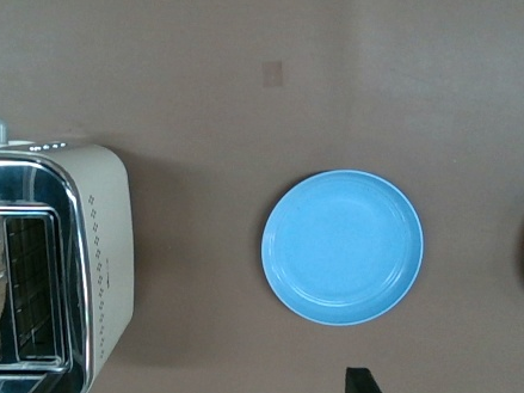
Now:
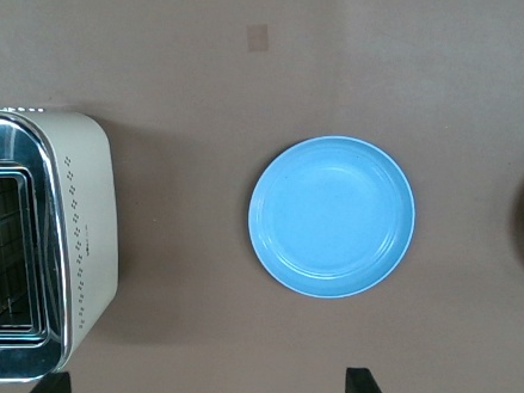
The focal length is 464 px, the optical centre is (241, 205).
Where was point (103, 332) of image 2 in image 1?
[119, 357]
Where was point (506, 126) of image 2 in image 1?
[513, 160]
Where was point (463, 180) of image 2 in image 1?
[471, 213]
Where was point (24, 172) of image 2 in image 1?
[51, 213]
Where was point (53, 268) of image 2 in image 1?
[76, 303]
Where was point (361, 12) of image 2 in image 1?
[373, 50]
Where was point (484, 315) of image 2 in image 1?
[489, 343]
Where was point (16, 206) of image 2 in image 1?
[40, 242]
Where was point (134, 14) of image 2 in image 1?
[153, 50]
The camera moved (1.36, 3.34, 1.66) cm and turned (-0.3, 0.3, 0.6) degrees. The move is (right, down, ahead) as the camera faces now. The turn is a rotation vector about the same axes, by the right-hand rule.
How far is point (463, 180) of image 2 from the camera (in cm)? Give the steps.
Match in image 1: (471, 213)
Lens distortion: small
With the camera's turn undone = (471, 213) rotated by (0.3, -0.3, -0.6) degrees = (468, 208)
Shift in y = 208 - 180 = 28 px
Pixels from centre = 208 - 205 = 3 px
Depth = (focal length * move down - pixels from centre * move ahead) / shift = (464 * 3.34 - 3 * 1.66) / 28 = (1549.76 - 4.98) / 28 = 1544.78 / 28 = 55.2 cm
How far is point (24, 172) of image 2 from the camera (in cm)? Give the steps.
Match in image 1: (51, 213)
Lens distortion: small
With the camera's turn undone = (51, 213) rotated by (0.3, -0.3, -0.6) degrees = (48, 213)
Shift in y = 213 - 172 = 41 px
Pixels from centre = 213 - 205 = 8 px
Depth = (focal length * move down - pixels from centre * move ahead) / shift = (464 * 3.34 - 8 * 1.66) / 41 = (1549.76 - 13.28) / 41 = 1536.48 / 41 = 37.5 cm
